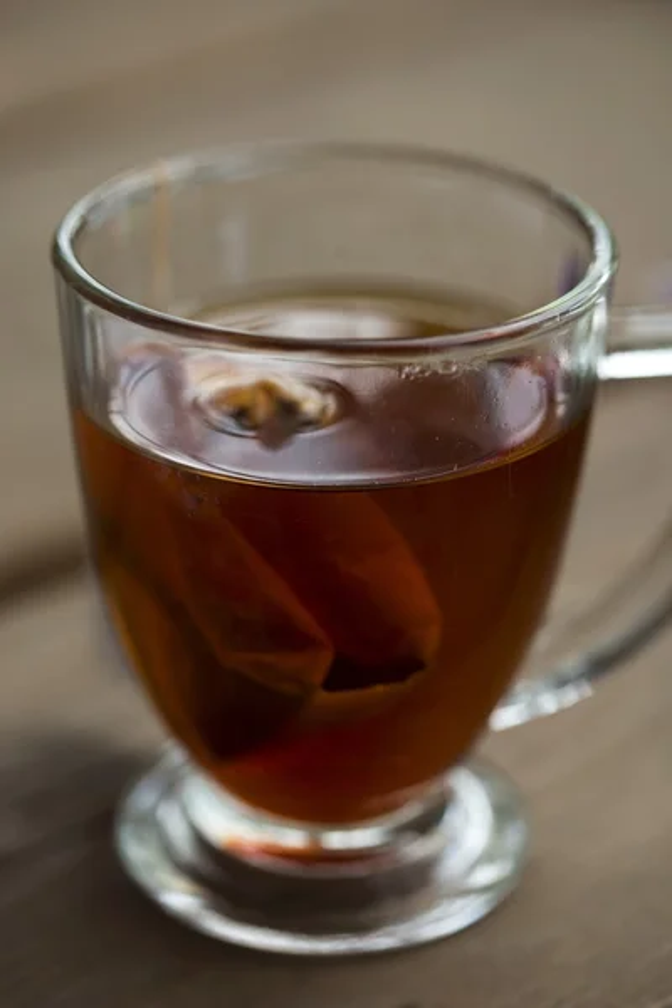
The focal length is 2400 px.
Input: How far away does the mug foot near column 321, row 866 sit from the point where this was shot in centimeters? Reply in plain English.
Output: I'd estimate 37.2 cm.
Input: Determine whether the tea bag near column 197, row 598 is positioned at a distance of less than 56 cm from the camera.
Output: yes
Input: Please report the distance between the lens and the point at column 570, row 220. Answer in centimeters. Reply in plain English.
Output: Its depth is about 36.9 cm.
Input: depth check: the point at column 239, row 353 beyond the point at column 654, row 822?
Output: no
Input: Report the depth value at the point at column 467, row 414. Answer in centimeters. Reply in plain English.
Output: 33.7 cm.
